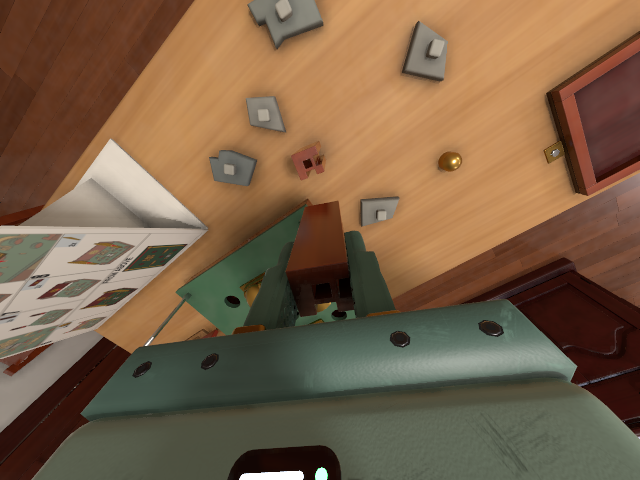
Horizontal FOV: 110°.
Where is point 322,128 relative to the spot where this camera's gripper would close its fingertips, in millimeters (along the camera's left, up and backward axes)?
(-1, 169, -178)

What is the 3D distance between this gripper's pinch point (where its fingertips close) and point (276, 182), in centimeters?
24.9

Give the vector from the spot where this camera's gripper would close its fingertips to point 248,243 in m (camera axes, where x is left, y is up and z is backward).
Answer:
(0.118, 0.001, -0.213)

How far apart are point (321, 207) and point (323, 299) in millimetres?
91

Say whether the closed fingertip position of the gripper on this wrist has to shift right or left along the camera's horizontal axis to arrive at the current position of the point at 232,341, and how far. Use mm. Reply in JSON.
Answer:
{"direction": "left", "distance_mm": 28}

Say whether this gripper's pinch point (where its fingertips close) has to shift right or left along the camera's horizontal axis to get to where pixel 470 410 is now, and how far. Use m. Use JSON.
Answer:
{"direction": "right", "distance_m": 0.024}

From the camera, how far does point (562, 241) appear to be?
48.44 inches

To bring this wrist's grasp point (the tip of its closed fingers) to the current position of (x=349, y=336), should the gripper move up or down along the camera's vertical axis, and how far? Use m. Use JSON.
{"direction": "down", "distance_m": 0.019}

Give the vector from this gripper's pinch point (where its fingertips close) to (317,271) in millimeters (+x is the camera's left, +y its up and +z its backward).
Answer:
(4, -9, 45)

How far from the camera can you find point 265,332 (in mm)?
66

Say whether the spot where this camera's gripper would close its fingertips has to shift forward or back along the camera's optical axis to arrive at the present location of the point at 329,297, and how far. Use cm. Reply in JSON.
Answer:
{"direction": "back", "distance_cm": 3.8}

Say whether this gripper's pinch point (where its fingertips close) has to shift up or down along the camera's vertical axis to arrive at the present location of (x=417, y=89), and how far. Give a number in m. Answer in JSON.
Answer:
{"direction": "up", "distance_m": 0.209}

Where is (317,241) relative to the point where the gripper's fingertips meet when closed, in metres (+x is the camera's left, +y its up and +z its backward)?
(0.004, 0.005, 0.023)

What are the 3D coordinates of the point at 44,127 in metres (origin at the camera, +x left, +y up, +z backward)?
(1.313, 0.536, -1.077)

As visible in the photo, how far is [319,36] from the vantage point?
284 millimetres

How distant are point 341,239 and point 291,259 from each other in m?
0.030

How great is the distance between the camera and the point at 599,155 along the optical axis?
32.5 cm

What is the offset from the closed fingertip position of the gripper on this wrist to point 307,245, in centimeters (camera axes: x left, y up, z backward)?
(1.0, 0.3, 2.5)

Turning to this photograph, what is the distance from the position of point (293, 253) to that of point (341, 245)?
2.6 centimetres

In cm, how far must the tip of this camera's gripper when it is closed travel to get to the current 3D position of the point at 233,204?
28.9
